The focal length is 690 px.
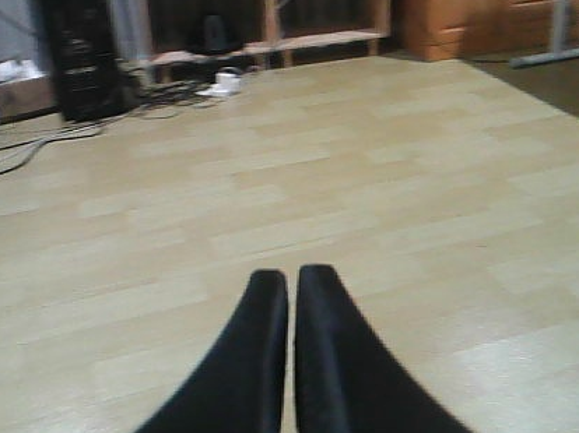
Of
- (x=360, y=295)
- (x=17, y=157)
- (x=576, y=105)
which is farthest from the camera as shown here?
(x=576, y=105)

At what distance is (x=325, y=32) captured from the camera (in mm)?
3388

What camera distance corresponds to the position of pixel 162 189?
219.7cm

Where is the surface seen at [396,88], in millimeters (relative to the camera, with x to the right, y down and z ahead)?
(463, -552, 2957)

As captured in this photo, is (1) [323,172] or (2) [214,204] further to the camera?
(1) [323,172]

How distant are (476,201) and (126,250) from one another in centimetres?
100.4

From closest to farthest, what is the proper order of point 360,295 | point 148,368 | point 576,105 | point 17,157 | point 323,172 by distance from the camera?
point 148,368 → point 360,295 → point 323,172 → point 17,157 → point 576,105

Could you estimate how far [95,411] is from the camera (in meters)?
1.387

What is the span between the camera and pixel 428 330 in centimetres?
154.0

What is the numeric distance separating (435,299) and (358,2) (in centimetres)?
237.0

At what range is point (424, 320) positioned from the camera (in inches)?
61.85

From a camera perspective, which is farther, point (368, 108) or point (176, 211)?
point (368, 108)

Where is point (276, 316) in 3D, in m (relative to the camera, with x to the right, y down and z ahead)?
(-0.002, 0.016, 0.111)

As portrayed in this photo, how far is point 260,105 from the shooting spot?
2.830 meters

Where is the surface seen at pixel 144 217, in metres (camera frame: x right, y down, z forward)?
(-0.424, 0.001, 2.043)

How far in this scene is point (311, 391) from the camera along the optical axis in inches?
3.76

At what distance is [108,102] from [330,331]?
2784mm

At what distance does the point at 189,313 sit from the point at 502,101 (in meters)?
1.712

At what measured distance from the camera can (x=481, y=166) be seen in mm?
2240

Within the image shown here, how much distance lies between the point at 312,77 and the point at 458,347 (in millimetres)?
1886

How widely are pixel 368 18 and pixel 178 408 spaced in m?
3.575

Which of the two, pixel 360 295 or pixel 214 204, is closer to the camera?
pixel 360 295

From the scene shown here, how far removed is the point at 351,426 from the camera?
0.270ft
